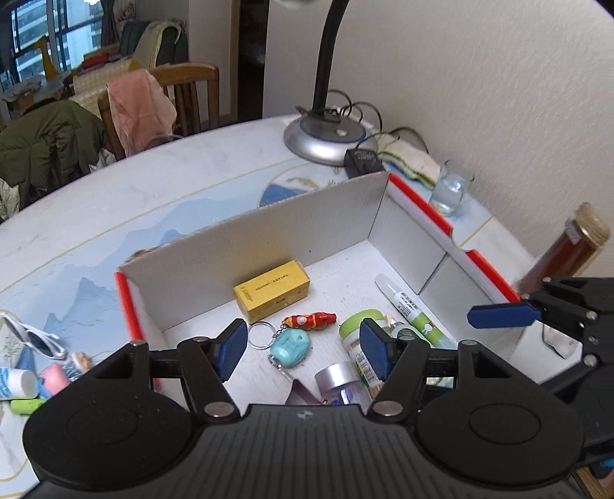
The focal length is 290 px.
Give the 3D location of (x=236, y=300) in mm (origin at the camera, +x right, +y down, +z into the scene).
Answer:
(-70, 46, 291)

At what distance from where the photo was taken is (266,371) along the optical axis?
0.252 metres

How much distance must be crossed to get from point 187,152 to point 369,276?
38.2 centimetres

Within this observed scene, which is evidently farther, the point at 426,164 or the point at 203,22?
the point at 203,22

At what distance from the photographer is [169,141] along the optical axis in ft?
3.076

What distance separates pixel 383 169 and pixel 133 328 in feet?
1.295

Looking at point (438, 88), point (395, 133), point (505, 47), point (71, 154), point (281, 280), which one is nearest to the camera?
point (281, 280)

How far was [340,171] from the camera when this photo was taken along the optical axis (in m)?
0.469

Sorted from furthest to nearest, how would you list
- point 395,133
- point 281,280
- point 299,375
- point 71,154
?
1. point 71,154
2. point 395,133
3. point 281,280
4. point 299,375

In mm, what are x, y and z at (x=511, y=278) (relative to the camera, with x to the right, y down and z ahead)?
(321, 35, 361)

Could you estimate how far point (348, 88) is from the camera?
678mm

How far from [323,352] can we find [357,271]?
0.109 m

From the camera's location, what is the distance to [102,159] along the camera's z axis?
85.2cm

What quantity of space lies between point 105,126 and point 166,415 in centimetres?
107.2

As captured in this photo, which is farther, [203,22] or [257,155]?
[203,22]

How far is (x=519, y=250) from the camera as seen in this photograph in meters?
0.402

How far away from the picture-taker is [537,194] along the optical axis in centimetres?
40.9

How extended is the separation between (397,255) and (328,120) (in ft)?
1.062

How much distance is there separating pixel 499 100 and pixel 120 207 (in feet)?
2.239

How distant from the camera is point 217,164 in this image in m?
0.447

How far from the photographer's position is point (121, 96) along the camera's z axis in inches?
27.82

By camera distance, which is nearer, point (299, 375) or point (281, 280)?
point (299, 375)

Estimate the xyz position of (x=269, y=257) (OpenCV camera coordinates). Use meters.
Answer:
(-0.034, 0.002, 0.280)
